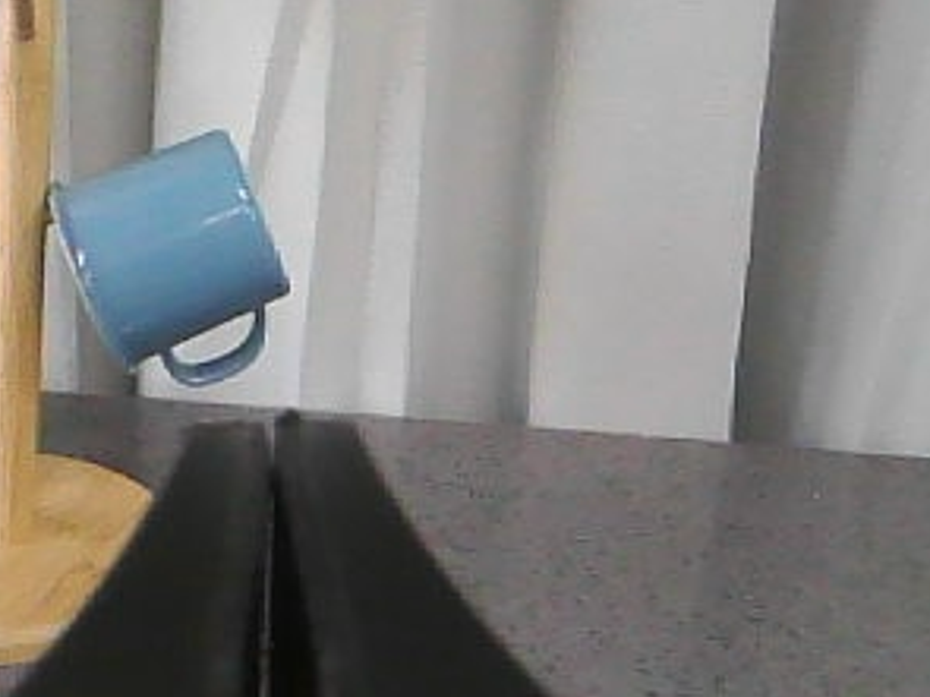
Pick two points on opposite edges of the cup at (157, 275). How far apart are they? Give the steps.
Actual size ~ 6.8 cm
Opposite edges: (86, 302), (269, 234)
Apparent size = sqrt((269 - 86)**2 + (302 - 234)**2) = 195 px
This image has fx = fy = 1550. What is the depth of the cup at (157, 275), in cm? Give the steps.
Depth = focal length * actual size / apparent size = 1550 * 6.8 / 195 = 54.1 cm
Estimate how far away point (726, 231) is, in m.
0.697
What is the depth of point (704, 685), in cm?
54.6
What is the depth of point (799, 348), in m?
0.735
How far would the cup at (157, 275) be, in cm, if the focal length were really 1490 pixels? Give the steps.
Depth = focal length * actual size / apparent size = 1490 * 6.8 / 195 = 52.0 cm
